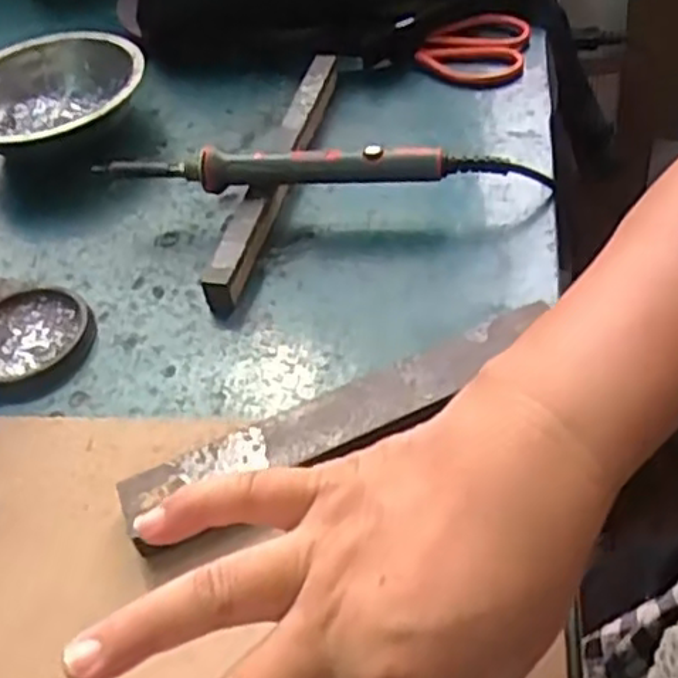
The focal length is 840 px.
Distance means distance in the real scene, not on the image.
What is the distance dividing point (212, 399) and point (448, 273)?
140 millimetres

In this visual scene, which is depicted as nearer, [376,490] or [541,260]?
[376,490]

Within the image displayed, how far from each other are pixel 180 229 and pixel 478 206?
17.3 cm

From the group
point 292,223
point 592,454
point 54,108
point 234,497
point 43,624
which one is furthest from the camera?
point 54,108

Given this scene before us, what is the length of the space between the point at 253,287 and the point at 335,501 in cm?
20.7

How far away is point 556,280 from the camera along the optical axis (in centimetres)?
42.5

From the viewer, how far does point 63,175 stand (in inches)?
21.34

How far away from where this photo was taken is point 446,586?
231 mm

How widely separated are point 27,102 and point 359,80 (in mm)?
225

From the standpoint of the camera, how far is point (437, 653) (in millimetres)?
227

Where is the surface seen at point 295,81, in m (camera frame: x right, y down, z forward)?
(-0.030, -0.179, 0.572)

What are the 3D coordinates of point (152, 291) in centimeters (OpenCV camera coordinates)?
(-10.1, -2.6, 46.2)

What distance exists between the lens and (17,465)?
396 mm

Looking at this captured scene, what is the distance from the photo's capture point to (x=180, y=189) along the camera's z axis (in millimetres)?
504

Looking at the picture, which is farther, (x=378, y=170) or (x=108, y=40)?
(x=108, y=40)

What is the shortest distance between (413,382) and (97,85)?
1.141ft

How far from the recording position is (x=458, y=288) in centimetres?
43.5

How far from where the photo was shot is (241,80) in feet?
1.899

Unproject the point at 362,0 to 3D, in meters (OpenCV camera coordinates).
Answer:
(0.016, -0.235, 0.567)

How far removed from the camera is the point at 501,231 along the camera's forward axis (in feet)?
1.522

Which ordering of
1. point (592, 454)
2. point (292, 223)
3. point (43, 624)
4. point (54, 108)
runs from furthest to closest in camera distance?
point (54, 108)
point (292, 223)
point (43, 624)
point (592, 454)

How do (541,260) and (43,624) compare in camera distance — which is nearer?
(43,624)

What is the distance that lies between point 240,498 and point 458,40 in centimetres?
39.3
